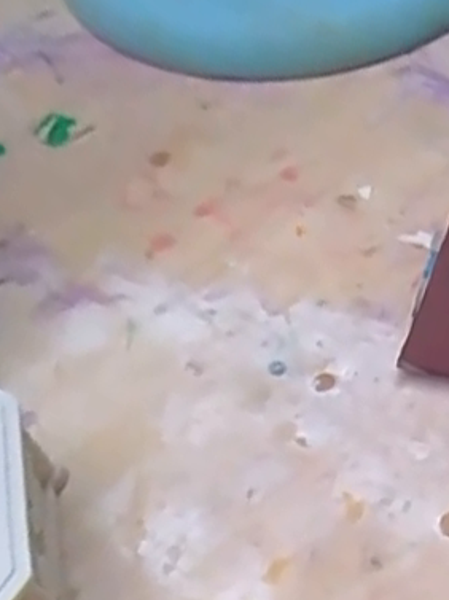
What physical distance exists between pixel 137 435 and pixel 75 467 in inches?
0.74

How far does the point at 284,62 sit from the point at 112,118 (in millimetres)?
64

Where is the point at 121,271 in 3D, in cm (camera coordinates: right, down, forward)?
(-3.1, -0.8, 30.6)

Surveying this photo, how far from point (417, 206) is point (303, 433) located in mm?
91

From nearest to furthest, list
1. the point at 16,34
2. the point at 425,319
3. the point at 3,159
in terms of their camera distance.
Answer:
the point at 425,319, the point at 3,159, the point at 16,34

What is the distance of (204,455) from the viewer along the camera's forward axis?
10.05 inches

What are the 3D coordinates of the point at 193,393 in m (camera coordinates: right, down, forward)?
(-0.009, 0.027, 0.270)

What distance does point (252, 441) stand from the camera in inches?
10.07

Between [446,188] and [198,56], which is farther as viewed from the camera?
[198,56]

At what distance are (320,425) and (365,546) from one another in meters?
0.039

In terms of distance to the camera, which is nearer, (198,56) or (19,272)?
(19,272)

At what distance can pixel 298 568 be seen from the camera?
228 mm

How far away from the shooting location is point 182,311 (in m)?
0.291

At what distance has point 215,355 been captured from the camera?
0.278 m

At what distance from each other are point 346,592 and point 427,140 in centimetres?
16.7

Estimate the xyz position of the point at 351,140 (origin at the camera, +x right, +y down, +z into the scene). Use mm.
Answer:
(43, -53, 326)

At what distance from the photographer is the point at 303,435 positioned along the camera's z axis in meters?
0.254

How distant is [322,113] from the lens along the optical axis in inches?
13.20

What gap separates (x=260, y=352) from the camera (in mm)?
276

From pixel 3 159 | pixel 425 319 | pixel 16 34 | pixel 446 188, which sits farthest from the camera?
pixel 16 34

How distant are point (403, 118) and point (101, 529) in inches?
6.94

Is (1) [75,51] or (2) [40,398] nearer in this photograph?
(2) [40,398]

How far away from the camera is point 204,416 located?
26.4cm
